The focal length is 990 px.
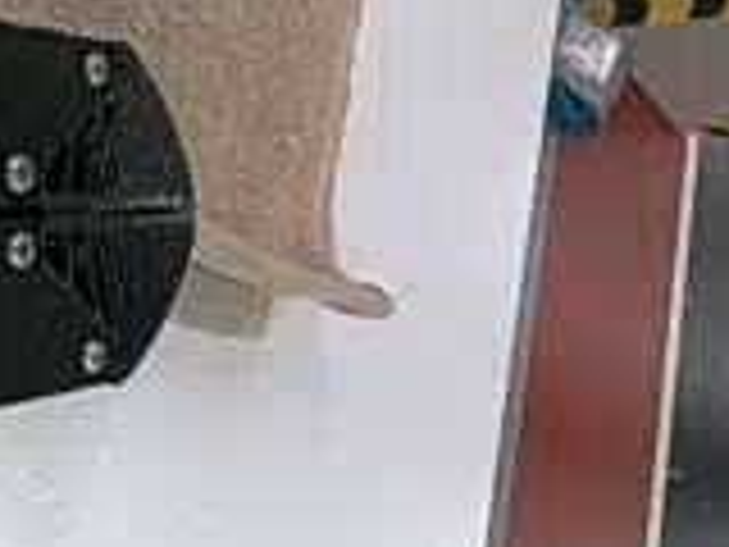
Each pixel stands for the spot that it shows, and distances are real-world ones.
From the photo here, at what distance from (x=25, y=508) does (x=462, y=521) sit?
0.190 metres

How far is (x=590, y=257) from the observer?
238.6 cm

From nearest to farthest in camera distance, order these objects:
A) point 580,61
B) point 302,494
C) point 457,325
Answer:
point 302,494 → point 457,325 → point 580,61

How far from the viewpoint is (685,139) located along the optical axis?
9.624 feet

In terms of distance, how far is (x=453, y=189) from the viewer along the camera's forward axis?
0.367 meters

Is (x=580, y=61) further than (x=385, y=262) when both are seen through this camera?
Yes

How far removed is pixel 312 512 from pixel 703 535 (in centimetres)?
313.9

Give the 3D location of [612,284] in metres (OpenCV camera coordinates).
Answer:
(0.642, 0.030, 2.496)

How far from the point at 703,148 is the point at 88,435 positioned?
3.107 meters

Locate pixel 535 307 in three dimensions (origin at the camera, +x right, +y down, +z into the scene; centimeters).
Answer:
(37.8, 7.4, 214.8)

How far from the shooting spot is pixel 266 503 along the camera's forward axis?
298mm

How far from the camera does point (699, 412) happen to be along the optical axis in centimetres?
309.6

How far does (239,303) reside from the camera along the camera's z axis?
284 mm

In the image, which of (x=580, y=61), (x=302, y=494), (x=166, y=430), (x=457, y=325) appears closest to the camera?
(x=166, y=430)

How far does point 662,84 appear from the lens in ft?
8.257

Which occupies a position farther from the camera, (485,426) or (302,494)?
(485,426)

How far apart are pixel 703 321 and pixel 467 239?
9.636ft

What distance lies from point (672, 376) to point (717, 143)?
2.824ft

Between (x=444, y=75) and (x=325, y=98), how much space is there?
0.083 metres

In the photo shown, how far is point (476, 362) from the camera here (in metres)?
0.387

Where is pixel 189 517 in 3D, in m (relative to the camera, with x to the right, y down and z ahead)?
(-0.044, 0.064, 0.275)

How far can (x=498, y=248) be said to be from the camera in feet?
1.301
